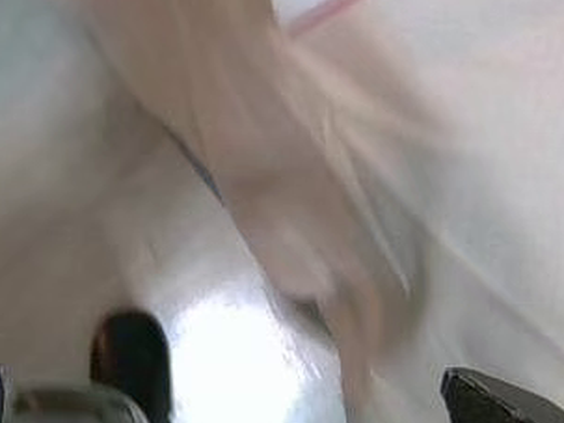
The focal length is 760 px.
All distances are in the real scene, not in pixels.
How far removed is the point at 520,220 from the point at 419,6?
59 millimetres

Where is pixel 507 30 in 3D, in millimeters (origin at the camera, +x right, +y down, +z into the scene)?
(51, -41, 191)

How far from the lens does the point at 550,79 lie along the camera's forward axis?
7.47 inches

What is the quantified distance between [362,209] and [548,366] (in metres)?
0.08

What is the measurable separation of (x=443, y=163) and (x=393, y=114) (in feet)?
0.06

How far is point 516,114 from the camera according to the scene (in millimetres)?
195

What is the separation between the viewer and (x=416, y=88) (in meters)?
0.21

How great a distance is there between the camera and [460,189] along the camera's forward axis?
8.39 inches

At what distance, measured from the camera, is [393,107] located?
0.22 meters

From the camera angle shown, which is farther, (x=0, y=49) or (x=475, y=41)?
(x=0, y=49)

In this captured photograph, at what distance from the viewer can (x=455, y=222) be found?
8.75 inches

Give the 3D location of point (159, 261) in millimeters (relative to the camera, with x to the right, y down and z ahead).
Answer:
(-105, 43, 636)

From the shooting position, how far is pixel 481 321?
0.779 feet

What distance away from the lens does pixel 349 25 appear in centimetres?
21.3

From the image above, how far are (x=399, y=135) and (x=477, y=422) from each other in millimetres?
127

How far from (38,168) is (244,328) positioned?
0.732 feet

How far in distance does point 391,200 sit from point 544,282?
0.182ft

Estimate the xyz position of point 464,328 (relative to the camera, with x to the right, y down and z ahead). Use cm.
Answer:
(5.7, 3.8, 24.8)

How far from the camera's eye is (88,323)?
63.0 centimetres

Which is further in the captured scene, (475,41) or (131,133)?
(131,133)
